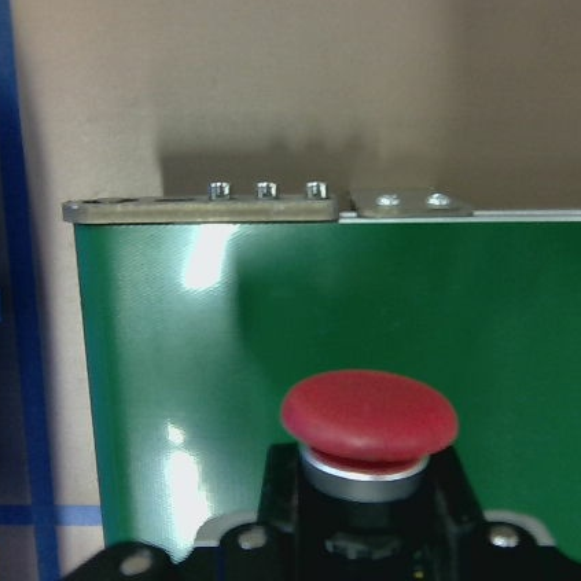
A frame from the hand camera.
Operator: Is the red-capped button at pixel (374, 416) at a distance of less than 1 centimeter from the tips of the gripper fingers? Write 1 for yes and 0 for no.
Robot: 0
